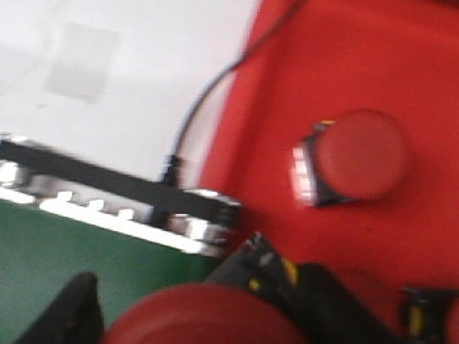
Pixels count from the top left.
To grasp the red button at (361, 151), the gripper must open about 3.8 cm.
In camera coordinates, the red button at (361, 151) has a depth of 26.4 cm.
